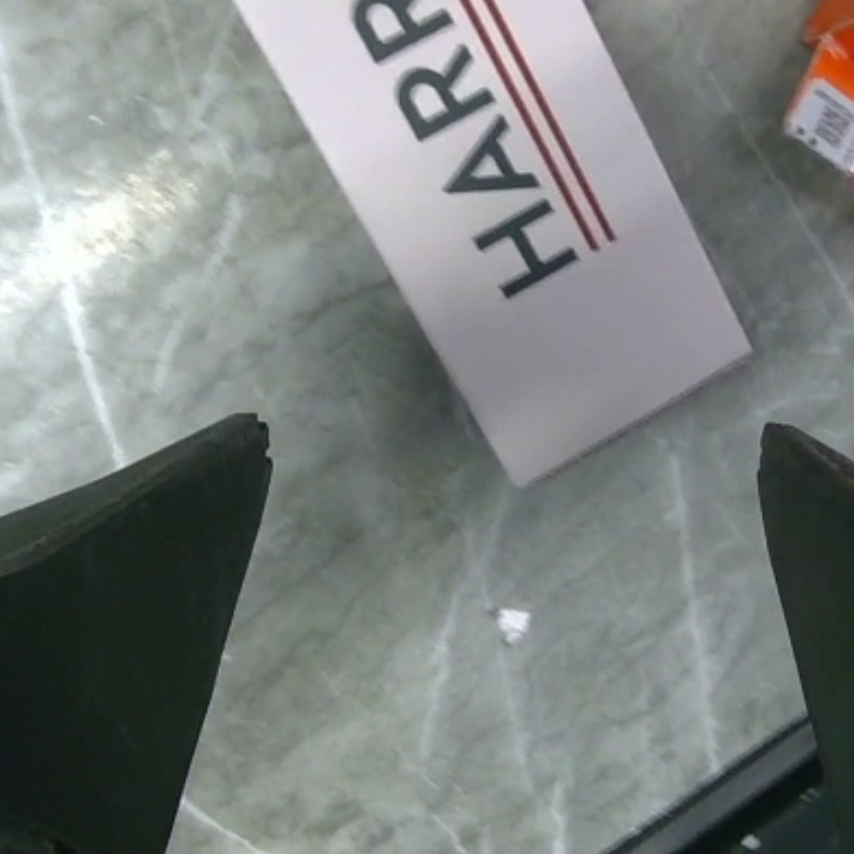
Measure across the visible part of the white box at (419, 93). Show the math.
Actual span ≈ 5.4 cm
Edges: (321, 150), (579, 1)
Apparent span = √((579 − 321)² + (150 − 1)²) = 298 px
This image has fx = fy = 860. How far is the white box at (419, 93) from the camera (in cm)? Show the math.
Distance = focal length × actual span / apparent span = 860 × 5.4 / 298 = 15.6 cm
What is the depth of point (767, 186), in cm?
20.7
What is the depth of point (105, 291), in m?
0.18
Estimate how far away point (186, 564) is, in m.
0.12
